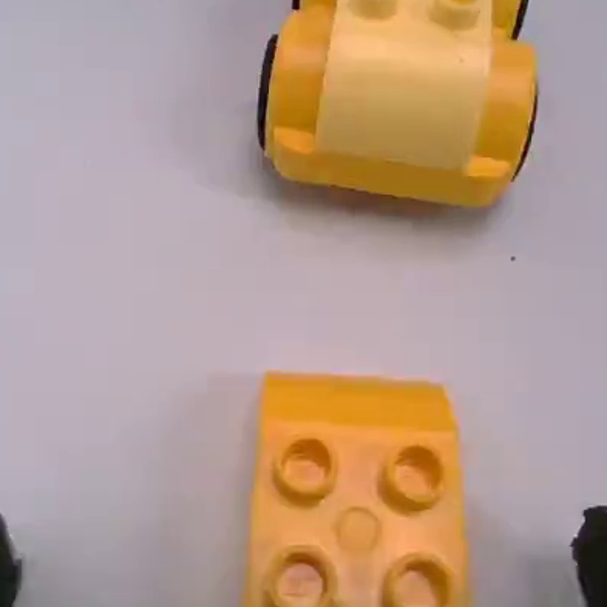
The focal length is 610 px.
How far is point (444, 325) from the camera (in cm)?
12.9
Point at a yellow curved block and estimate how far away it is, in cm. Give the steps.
Location: (399, 85)
Edge pixels: (266, 76), (535, 76)
Size in the image = 535 - 266 = 269 px
True size ~ 5.5 cm
Depth = focal length * true size / size in the image = 610 * 5.5 / 269 = 12.5 cm
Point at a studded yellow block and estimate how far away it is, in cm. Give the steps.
Location: (359, 603)
Edge pixels: (250, 531), (462, 531)
Size in the image = 462 - 250 = 212 px
True size ~ 3.0 cm
Depth = focal length * true size / size in the image = 610 * 3.0 / 212 = 8.6 cm
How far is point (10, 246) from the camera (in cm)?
13.5
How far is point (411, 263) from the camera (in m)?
0.137
